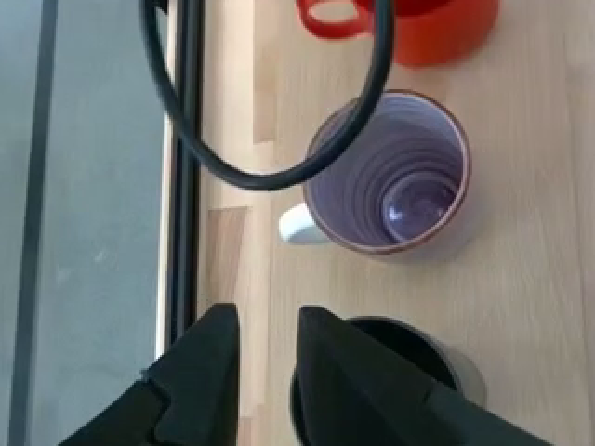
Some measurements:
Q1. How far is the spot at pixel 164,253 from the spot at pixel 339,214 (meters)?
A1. About 0.229 metres.

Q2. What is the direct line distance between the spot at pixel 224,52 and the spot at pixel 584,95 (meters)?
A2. About 0.301 metres.

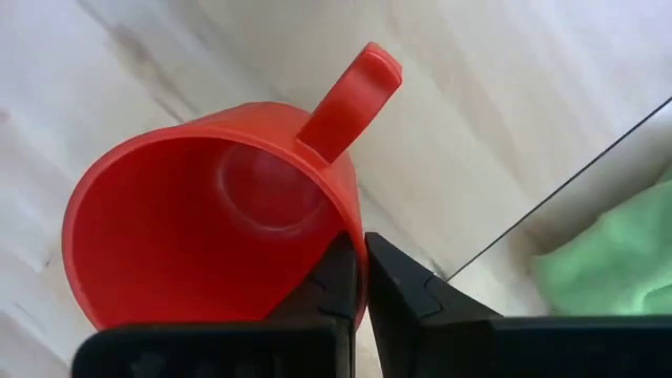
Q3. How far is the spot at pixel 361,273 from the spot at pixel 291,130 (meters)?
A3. About 0.050 metres.

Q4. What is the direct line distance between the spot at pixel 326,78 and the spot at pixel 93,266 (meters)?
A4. About 0.156 metres.

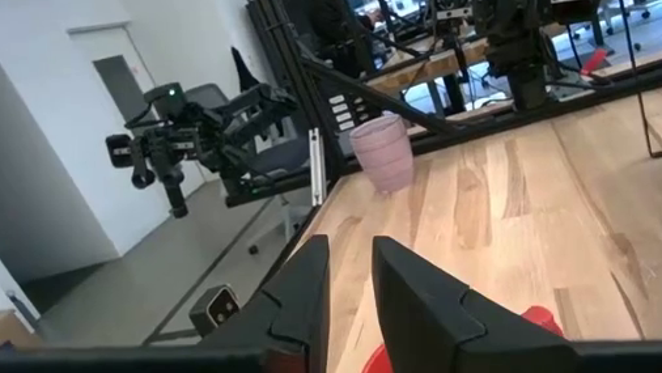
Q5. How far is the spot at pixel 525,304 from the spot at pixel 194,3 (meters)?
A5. About 4.379 metres.

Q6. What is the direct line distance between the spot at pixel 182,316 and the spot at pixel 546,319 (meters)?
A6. About 2.379 metres.

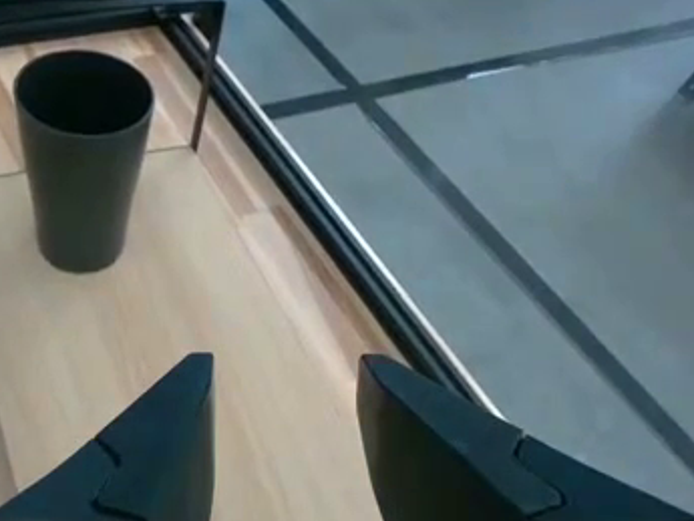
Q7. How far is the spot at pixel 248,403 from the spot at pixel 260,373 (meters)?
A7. About 0.024 metres.

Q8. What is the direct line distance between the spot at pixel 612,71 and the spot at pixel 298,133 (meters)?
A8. About 1.526 metres.

